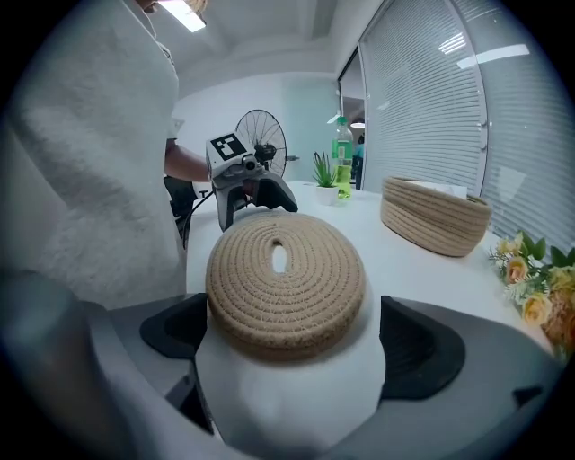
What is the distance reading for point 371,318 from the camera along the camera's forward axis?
86 millimetres

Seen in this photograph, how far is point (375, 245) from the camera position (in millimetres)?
174

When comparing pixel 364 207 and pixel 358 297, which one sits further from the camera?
pixel 364 207

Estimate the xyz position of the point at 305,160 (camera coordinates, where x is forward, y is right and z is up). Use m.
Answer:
(1.930, 0.250, 1.095)

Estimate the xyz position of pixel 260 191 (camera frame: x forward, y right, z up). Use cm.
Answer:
(28.9, -6.1, 8.8)

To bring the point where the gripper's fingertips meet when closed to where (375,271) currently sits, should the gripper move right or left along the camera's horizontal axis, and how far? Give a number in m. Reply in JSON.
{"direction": "right", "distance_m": 0.101}

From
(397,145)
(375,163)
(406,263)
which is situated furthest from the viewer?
(375,163)

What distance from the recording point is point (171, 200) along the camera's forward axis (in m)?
1.570

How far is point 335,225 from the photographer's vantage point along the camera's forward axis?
0.771 feet

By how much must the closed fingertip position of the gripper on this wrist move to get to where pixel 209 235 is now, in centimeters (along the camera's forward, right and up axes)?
(11.5, -13.3, 4.6)

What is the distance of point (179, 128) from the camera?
165.4 cm

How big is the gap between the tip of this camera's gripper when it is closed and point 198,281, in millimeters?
96

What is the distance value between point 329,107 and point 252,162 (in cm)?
223.6

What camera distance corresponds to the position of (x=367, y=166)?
1.150m

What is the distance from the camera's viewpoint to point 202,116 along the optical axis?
160.8 cm

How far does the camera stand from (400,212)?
7.42 inches

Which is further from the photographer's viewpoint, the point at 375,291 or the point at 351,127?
the point at 351,127

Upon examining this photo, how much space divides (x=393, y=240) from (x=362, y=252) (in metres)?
0.076

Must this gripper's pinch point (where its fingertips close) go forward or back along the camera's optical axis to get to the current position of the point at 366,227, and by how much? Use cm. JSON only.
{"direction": "forward", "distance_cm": 11.9}

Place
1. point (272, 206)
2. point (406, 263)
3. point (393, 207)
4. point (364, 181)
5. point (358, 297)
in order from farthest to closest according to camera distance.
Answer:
point (364, 181)
point (272, 206)
point (393, 207)
point (406, 263)
point (358, 297)

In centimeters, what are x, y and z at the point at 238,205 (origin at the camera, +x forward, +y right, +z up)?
(29.1, -11.2, 6.0)

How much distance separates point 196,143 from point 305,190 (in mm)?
2468

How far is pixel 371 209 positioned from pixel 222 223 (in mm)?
334

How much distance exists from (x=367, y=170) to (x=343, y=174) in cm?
110.0

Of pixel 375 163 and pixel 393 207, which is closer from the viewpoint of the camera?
pixel 393 207

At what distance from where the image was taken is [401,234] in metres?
0.189

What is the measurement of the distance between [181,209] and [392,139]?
2.516 meters
